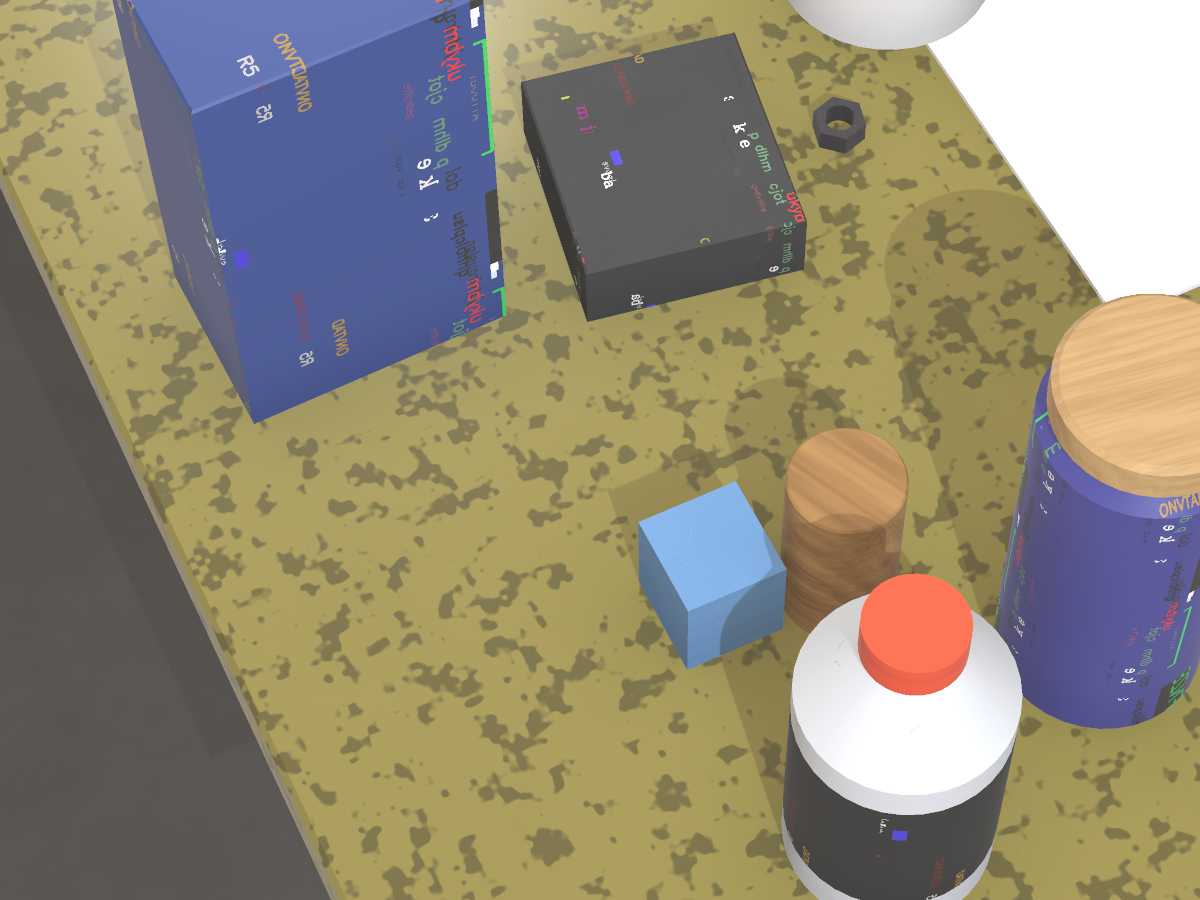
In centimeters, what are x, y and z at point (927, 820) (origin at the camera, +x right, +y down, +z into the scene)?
(9.0, 10.2, 89.0)

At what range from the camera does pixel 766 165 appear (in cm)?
106.0

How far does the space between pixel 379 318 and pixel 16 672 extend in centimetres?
105.7

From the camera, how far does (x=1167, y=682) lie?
3.153 feet

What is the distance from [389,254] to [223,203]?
77 mm

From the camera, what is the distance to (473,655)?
100.1 centimetres

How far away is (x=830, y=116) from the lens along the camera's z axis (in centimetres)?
110.2

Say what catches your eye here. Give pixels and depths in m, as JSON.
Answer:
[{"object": "block", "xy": [711, 575], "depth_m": 0.971}, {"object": "bottle", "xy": [898, 745], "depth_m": 0.870}]

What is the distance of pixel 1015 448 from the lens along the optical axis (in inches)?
40.79

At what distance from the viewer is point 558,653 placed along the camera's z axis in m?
1.000

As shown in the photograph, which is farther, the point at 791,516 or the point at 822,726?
the point at 791,516

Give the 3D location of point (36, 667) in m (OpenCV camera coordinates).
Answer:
(-0.354, 0.137, 2.031)

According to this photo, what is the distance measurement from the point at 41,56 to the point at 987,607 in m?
0.385

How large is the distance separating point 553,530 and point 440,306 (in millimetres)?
83

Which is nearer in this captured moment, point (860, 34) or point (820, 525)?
point (820, 525)

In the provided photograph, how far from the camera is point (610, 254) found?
1.042 metres

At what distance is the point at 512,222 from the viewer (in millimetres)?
1085

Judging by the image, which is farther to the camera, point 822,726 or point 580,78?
point 580,78
